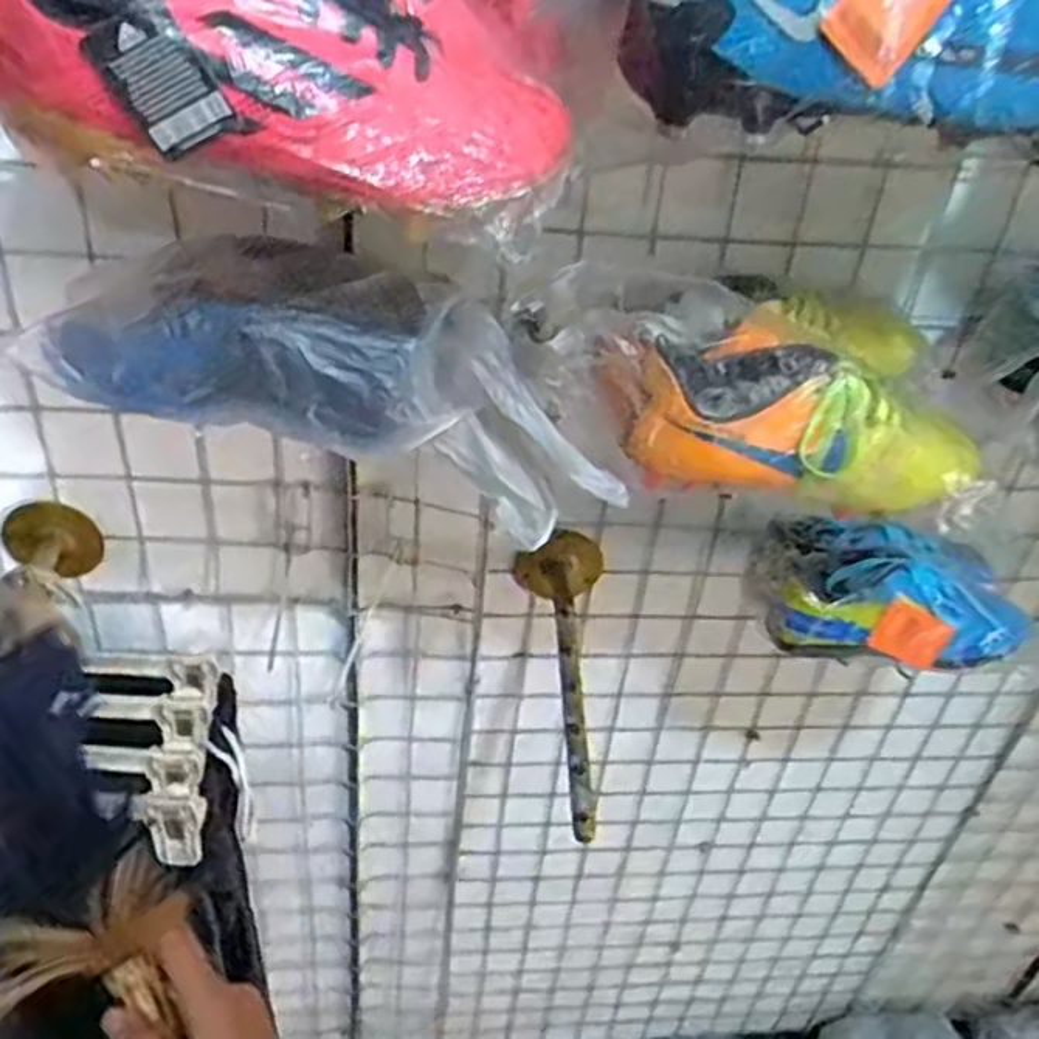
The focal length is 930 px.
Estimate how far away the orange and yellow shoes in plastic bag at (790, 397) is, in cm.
56.2
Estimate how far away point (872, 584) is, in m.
0.66
